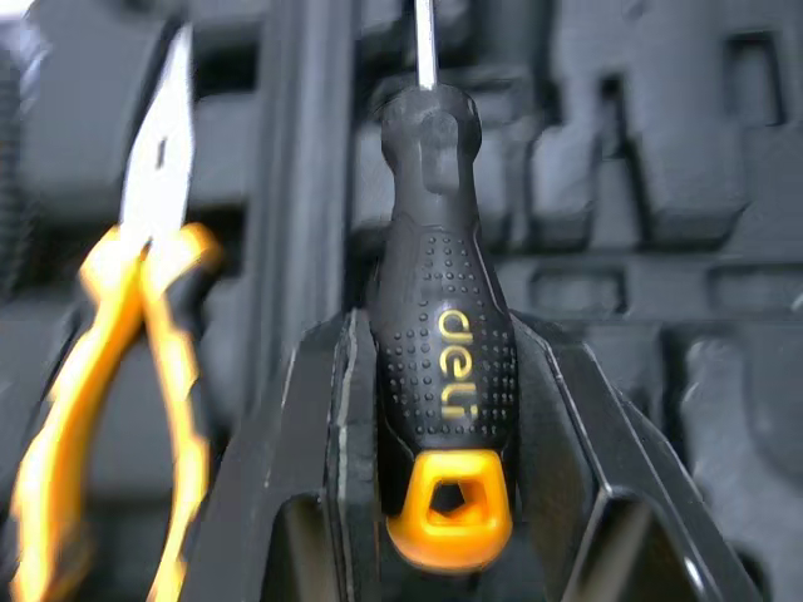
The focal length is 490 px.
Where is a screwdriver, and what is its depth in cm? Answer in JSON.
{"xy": [442, 326], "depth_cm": 7.7}
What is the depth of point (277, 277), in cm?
12.5
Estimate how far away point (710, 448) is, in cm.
11.4
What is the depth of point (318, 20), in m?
0.141
